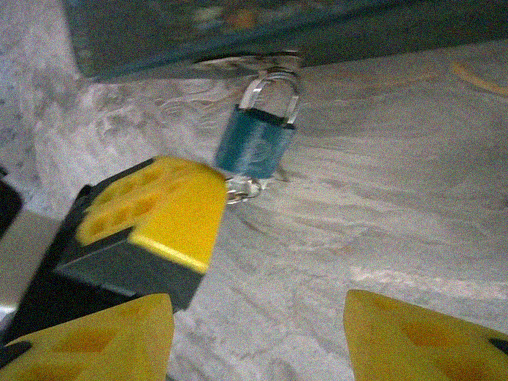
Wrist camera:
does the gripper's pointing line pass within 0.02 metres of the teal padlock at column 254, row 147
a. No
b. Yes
a
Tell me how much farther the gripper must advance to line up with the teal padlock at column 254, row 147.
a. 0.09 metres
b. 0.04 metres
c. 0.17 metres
b
